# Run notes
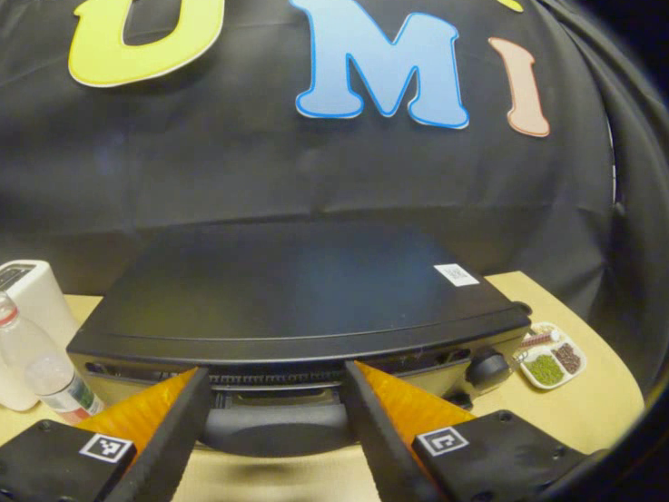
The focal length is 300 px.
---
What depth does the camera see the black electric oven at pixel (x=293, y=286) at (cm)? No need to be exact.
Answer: 22 cm
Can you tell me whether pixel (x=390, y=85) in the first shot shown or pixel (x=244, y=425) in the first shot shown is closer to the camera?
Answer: pixel (x=244, y=425) in the first shot shown
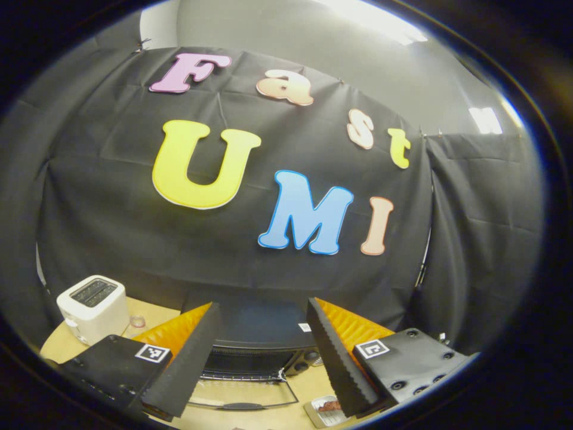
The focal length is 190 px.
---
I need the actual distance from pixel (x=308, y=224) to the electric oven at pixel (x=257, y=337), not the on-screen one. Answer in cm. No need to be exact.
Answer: 48 cm
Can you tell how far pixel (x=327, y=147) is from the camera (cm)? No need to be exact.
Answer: 73 cm
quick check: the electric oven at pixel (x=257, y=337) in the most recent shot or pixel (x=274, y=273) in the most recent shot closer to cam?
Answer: the electric oven at pixel (x=257, y=337) in the most recent shot
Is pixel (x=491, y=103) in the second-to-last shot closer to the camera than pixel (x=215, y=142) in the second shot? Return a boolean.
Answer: true
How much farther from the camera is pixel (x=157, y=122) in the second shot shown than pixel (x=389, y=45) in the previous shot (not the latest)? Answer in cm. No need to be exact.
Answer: 10 cm
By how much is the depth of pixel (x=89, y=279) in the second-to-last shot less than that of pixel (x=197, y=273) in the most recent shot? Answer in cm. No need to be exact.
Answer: 13 cm
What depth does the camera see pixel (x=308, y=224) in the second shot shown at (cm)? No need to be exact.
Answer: 71 cm
